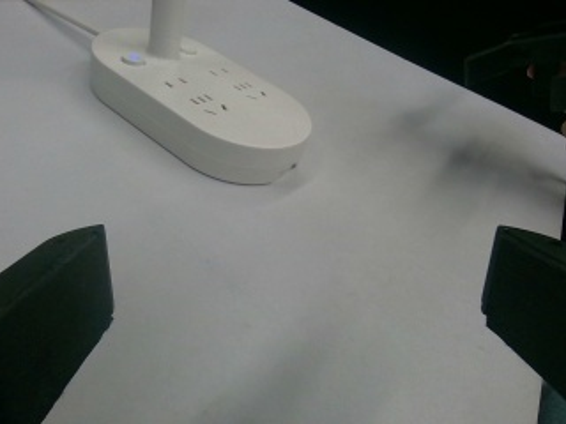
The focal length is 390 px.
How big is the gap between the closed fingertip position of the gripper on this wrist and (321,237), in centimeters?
12.2

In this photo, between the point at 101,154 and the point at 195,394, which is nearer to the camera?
the point at 195,394

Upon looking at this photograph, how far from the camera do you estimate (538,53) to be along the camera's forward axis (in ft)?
1.05

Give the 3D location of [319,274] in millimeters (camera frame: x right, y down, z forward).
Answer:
(19, 34, 211)

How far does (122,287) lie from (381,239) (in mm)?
158

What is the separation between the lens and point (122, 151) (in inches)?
9.24

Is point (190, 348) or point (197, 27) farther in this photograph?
point (197, 27)

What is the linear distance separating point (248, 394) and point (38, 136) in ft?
0.63

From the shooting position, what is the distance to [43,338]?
0.203 ft

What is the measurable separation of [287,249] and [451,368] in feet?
0.33

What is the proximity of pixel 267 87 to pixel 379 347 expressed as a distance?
0.660ft

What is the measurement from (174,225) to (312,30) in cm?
43.5

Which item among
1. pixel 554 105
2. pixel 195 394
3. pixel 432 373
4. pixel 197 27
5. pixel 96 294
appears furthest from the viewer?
pixel 197 27

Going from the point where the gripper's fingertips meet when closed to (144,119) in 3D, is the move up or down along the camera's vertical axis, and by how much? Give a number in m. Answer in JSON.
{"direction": "up", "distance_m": 0.068}

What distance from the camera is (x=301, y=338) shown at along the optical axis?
17.9 centimetres

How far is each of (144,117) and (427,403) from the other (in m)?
0.23

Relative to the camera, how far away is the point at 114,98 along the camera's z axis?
25.5 cm

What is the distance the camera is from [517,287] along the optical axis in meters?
0.08

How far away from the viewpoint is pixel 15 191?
0.19 meters

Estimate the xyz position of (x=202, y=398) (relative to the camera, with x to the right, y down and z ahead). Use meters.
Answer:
(-0.031, 0.072, 0.146)

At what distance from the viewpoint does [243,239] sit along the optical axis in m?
0.21

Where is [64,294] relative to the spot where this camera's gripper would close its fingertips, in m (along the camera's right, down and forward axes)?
(-0.043, 0.007, -0.047)

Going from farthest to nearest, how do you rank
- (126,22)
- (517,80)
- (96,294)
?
(517,80) → (126,22) → (96,294)

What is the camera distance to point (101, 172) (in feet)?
0.71

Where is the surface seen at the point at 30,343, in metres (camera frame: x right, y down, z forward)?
(-0.040, 0.021, 0.059)

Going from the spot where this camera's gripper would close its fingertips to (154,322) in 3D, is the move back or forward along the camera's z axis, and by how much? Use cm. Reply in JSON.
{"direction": "forward", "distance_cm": 4.8}
